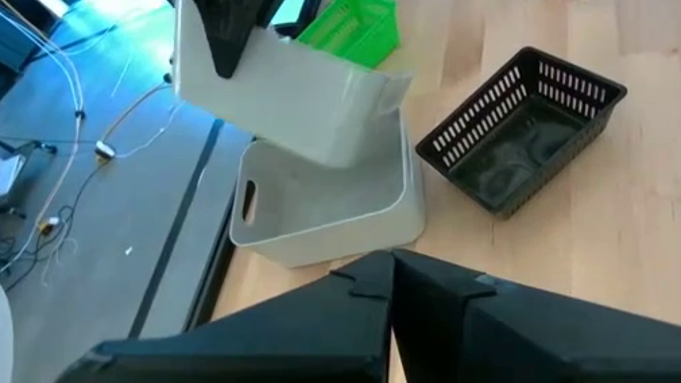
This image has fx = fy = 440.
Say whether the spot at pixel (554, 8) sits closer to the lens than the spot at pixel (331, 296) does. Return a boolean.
false
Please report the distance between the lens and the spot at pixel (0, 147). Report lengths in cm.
about 267.2 centimeters
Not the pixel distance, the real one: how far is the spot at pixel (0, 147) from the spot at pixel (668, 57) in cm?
about 329.3 centimeters
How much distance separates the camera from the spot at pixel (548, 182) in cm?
about 40.3 centimeters
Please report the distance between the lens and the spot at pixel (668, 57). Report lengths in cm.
about 40.9 centimeters
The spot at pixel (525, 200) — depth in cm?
about 39.5 centimeters
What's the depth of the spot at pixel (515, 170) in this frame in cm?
about 42.5 centimeters
